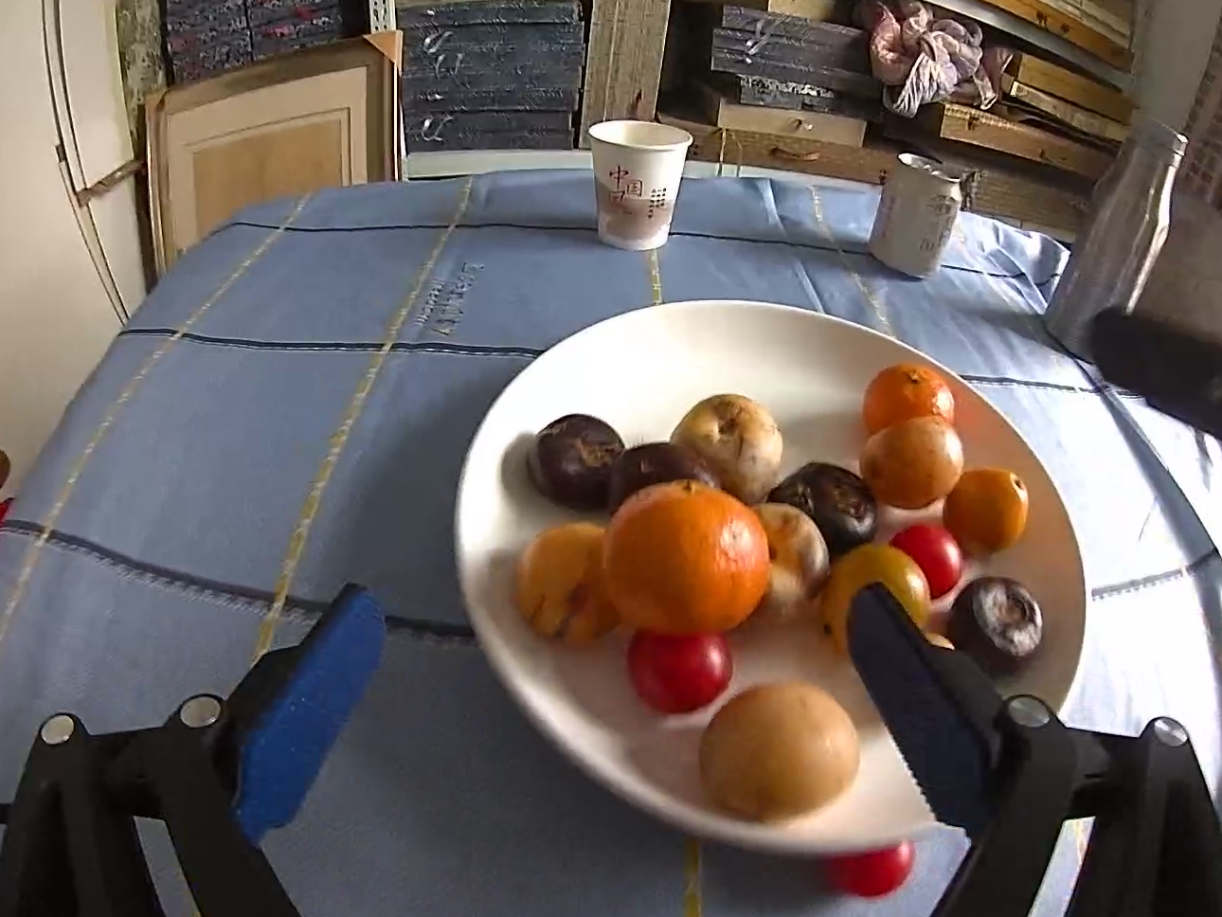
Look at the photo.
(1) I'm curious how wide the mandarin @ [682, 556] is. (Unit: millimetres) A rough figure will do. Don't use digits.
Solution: forty-six millimetres
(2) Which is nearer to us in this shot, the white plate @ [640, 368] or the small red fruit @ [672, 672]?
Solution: the small red fruit
